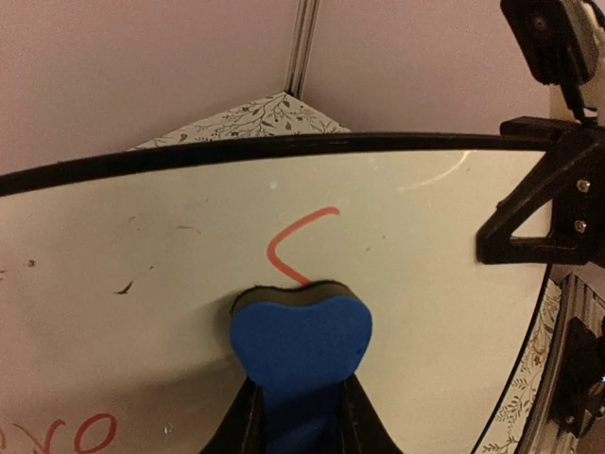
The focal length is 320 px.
Along the viewing direction, how far away is the spot at pixel <157, 265>?
[A] 5.5 cm
[B] 8.2 cm
B
What distance is there between the spot at pixel <174, 374> and the spot at pixel <263, 84>?
[A] 65.4 cm
[B] 138.9 cm
A
If I'm looking through this camera, how far away is the spot at pixel <174, 374>?
[A] 2.1 cm
[B] 1.0 cm
[C] 9.2 cm
[D] 4.4 cm
C
Checking: how far is the spot at pixel <333, 49> from my camera right now?
[A] 142.3 cm
[B] 93.4 cm
[C] 61.3 cm
C
